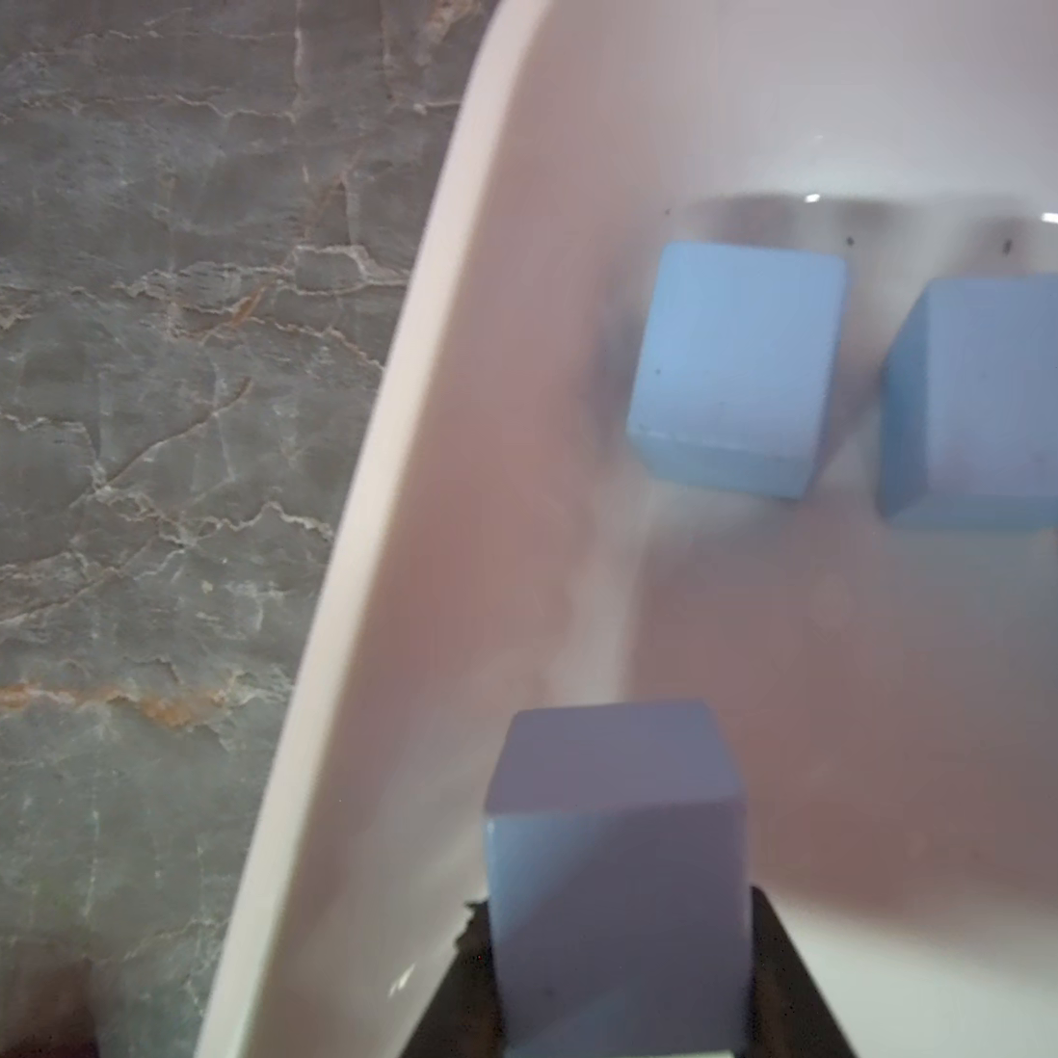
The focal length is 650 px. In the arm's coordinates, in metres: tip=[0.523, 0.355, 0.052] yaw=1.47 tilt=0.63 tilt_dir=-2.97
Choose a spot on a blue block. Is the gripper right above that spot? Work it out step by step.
Blue block: pixel (617, 860)
Spot straight below the gripper: (617, 936)
Offset right in the image ≈ 0.005 m
Offset up in the image ≈ 0.017 m
Image right, in the arm's axes = (cos(yaw), sin(yaw)) = (cos(1.47), sin(1.47)) = (0.101, 0.995)
Image up, in the arm's axes = (-sin(yaw), cos(yaw)) = (-0.995, 0.101)
Move = offset right × image right + offset up × image up = 0.005 × (0.101, 0.995) + 0.017 × (-0.995, 0.101) = (-0.016, 0.007) m
New position = tip + move = (0.523, 0.355) + (-0.016, 0.007) = (0.507, 0.362) m
Length of the move = √((-0.016)² + 0.007²) = 0.017 m
Lined up (within 0.02 m)? 0.017 < 0.02, so yes
